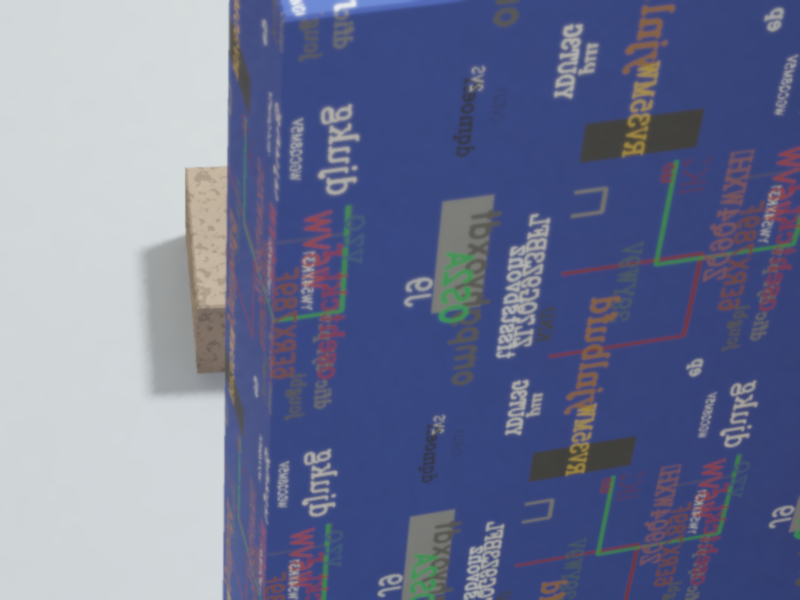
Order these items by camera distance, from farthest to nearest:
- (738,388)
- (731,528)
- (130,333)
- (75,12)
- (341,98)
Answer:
(75,12), (130,333), (731,528), (738,388), (341,98)

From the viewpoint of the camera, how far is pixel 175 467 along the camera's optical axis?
0.76 meters

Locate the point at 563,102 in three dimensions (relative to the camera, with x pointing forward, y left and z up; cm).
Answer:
(50.3, -3.6, 4.3)

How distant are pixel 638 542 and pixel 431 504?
69mm

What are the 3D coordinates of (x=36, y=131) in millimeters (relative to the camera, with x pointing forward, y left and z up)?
(867, 136, 63)

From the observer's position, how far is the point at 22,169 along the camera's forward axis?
0.85m

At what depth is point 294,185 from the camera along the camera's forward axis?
0.50 meters

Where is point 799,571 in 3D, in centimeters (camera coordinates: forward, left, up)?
(66.3, -11.5, -7.8)

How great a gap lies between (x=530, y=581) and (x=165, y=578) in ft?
0.48

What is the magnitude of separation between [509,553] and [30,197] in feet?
0.97

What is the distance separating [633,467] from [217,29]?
36.8cm

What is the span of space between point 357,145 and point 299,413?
0.282ft

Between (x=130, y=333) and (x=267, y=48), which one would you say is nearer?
(x=267, y=48)

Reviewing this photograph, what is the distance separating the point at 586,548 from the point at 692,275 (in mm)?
104

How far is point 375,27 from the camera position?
47.4cm

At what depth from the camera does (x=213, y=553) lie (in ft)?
2.41

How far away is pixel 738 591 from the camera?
662 millimetres

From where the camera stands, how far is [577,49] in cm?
49.3

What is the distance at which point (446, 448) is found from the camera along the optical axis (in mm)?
580

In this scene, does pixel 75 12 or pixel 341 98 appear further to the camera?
pixel 75 12

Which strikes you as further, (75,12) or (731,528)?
(75,12)

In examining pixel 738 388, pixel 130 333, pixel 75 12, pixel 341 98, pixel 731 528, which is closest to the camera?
pixel 341 98

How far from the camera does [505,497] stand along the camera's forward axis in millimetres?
601
